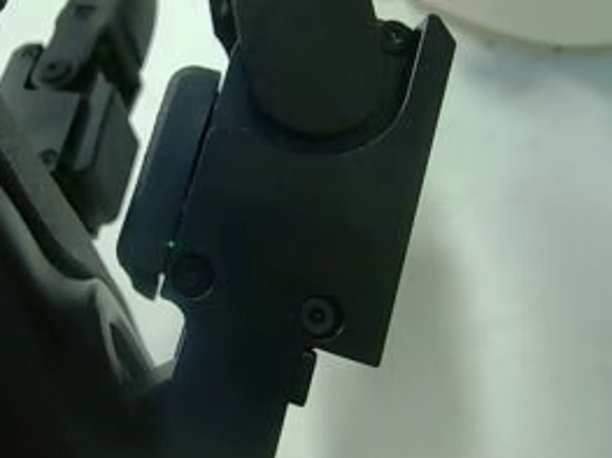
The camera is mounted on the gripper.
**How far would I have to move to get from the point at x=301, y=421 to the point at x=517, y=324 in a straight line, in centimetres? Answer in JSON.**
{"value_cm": 5.3}

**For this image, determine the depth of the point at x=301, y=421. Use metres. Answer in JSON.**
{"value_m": 0.170}

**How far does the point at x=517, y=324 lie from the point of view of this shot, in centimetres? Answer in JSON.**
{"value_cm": 15.2}

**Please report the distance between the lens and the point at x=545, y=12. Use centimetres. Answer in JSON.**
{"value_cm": 16.0}

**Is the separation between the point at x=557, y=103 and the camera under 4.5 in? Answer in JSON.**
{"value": false}

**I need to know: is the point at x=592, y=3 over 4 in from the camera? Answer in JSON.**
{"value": true}

